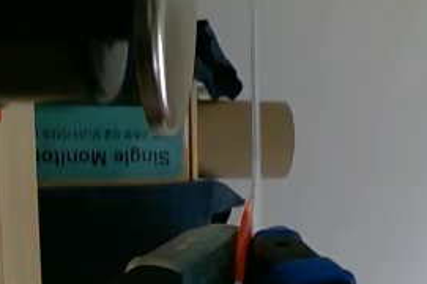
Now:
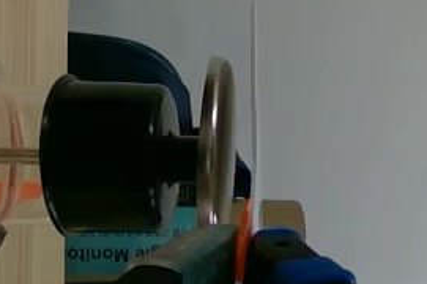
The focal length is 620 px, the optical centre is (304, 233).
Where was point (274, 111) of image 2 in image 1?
[262, 7]
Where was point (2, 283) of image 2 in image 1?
out of view
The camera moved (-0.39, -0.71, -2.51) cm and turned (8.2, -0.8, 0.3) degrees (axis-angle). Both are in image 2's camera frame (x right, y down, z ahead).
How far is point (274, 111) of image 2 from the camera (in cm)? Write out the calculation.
Same point in image 1: (262, 7)
Lens distortion: small
Corrected for the turn = (262, 7) rotated by (-8.2, 0.8, -0.3) degrees = (271, 103)
Disparity in y = 103 - 111 = -8 px, too small to triangulate
Estimated depth ≈ 102.1 cm
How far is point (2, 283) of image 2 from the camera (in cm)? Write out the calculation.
Same point in image 1: out of view, so can't triangulate
Estimated depth ≈ 37.7 cm
